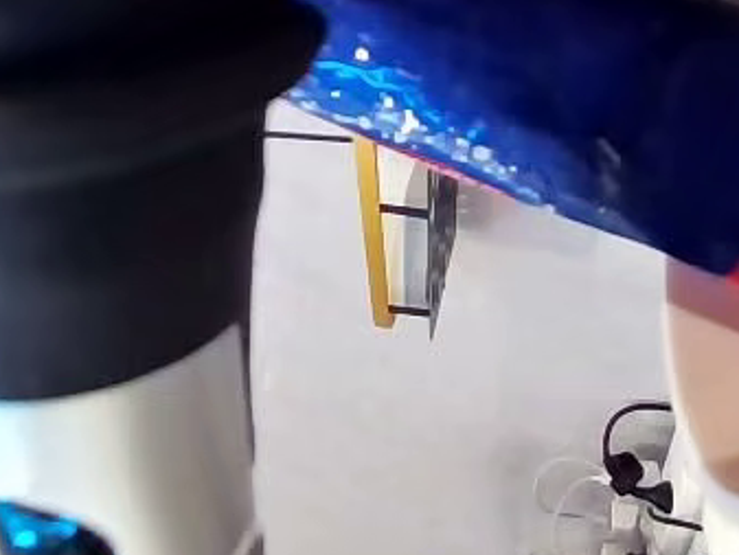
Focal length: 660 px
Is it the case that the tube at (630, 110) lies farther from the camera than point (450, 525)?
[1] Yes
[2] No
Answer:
[2] No
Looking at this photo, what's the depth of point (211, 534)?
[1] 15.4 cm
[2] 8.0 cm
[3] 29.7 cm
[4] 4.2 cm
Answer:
[2] 8.0 cm
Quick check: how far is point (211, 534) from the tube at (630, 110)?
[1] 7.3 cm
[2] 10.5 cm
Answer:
[1] 7.3 cm
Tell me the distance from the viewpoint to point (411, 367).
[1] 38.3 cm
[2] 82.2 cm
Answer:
[2] 82.2 cm
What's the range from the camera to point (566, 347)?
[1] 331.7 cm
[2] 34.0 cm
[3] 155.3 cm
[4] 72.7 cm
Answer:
[4] 72.7 cm
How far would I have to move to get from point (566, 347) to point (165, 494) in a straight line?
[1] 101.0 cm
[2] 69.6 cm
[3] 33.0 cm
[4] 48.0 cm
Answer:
[2] 69.6 cm
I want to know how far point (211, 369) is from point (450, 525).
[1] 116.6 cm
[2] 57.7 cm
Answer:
[1] 116.6 cm
